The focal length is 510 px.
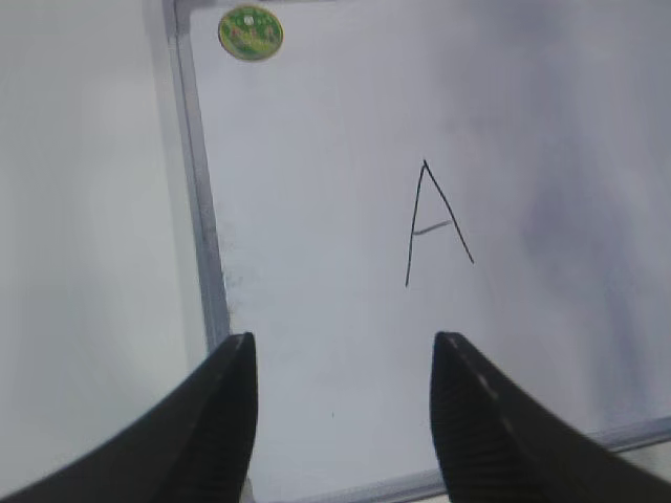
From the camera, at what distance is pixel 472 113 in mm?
461

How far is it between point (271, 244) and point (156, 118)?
0.14 m

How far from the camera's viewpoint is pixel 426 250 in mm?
426

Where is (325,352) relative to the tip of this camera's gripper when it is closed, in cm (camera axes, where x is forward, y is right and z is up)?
(27.4, -1.0, -5.9)

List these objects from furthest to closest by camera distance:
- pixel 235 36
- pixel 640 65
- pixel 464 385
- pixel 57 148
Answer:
pixel 640 65, pixel 235 36, pixel 57 148, pixel 464 385

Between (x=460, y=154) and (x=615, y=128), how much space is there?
157mm

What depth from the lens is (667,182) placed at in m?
0.48

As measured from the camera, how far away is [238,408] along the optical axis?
0.10 meters

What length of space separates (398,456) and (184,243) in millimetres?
228

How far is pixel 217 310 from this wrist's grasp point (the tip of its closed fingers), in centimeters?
28.6

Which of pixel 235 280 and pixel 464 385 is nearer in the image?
pixel 464 385

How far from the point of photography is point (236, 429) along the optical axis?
0.324ft

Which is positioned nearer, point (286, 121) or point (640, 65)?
point (286, 121)

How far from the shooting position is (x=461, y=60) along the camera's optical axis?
47.2 cm

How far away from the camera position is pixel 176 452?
0.236 ft

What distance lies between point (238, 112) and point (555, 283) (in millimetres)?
301

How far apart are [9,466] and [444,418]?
0.36 metres

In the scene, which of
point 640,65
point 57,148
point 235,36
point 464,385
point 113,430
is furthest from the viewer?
point 640,65

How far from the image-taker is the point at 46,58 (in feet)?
1.36

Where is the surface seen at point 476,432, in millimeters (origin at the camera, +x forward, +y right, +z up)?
(89, 24, -34)

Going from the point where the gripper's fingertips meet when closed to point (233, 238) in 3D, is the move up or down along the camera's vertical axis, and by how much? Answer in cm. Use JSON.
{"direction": "up", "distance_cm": 2.9}

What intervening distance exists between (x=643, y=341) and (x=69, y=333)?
1.497 ft

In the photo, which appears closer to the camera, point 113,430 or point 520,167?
point 113,430

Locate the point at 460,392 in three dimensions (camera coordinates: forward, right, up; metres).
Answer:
(0.097, 0.023, -0.029)

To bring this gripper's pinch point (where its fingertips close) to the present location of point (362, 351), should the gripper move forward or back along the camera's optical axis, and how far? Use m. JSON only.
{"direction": "forward", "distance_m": 0.278}

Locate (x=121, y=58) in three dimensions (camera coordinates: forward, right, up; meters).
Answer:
(0.424, -0.175, 0.144)

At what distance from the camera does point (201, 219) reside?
404 millimetres
